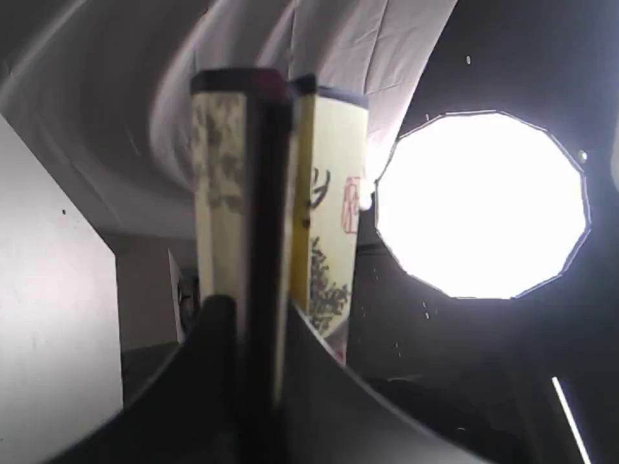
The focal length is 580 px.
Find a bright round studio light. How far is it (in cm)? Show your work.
Location: (482, 211)
Opposite edges: (482, 113), (482, 298)
Apparent size = 298 − 113 = 185 px
Actual size ≈ 82.1 cm
Distance = focal length × actual size / apparent size = 580 × 82.1 / 185 = 257.4 cm
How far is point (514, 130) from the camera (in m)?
2.580
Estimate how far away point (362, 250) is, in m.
2.916
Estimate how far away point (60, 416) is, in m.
0.475
